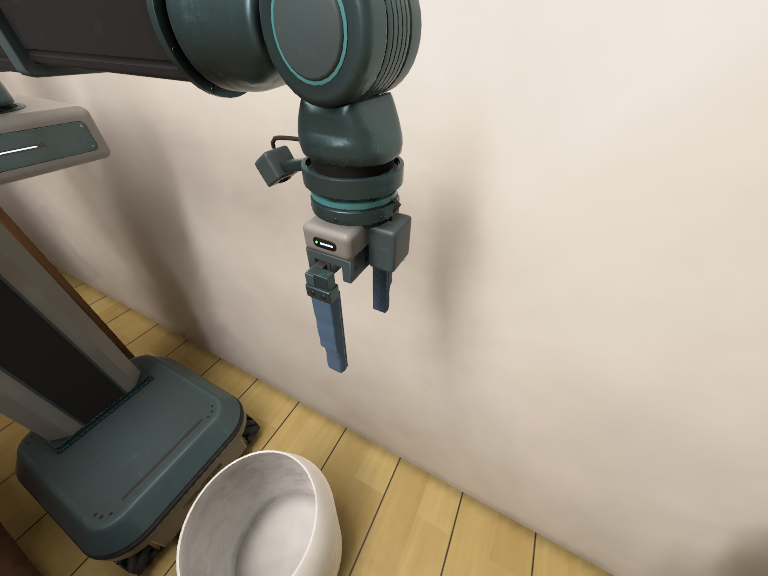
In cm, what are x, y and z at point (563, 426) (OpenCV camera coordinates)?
(36.5, 28.1, 59.8)

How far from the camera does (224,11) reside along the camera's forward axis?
0.148 metres

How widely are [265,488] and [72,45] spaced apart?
107.8cm

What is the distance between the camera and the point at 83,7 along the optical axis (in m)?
0.195

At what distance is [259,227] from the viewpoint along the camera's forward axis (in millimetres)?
677

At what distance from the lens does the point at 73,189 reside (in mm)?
1049

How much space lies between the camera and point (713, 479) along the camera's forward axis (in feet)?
1.650

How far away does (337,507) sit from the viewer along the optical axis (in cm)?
98.8

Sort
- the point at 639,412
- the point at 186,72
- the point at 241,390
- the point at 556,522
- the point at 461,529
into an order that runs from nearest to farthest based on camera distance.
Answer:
the point at 186,72 → the point at 639,412 → the point at 556,522 → the point at 461,529 → the point at 241,390

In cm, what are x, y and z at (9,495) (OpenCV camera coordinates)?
(-127.2, 70.5, 99.9)

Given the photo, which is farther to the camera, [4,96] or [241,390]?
[241,390]

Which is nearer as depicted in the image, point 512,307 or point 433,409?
point 512,307

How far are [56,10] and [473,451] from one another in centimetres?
102.3

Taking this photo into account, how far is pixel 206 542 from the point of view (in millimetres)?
742

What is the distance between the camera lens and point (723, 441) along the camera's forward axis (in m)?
0.453

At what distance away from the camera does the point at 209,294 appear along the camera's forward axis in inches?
40.86

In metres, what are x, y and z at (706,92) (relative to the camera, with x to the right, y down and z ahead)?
(0.286, -0.174, 0.261)

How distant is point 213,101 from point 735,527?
1228mm

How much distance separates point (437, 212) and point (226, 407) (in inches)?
38.38

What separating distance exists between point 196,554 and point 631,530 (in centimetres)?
103.4

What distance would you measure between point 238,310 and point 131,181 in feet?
1.531

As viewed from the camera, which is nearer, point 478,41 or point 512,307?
point 478,41

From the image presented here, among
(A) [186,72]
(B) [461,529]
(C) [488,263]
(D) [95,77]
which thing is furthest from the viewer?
(B) [461,529]
